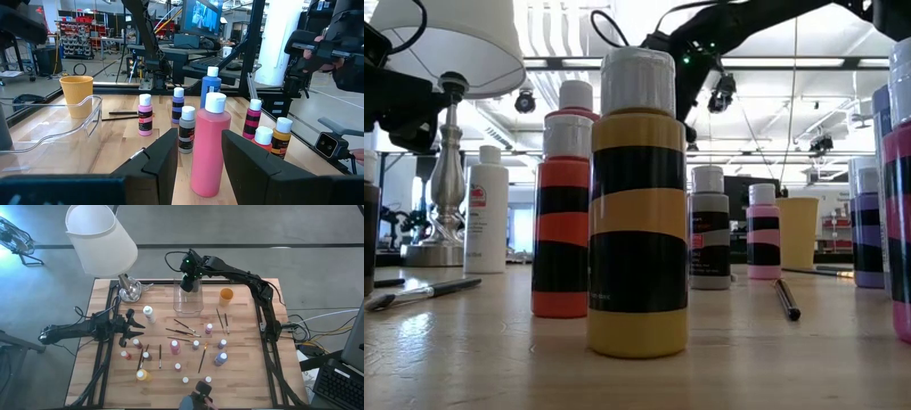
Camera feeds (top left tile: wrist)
Question: At what distance from the camera does the pink bottle at x=210, y=149 appear?
Answer: Around 27.1 cm.

Question: Side offset from my fingertips to the pink bottle at x=210, y=149?
Answer: 2.8 cm to the right, approximately.

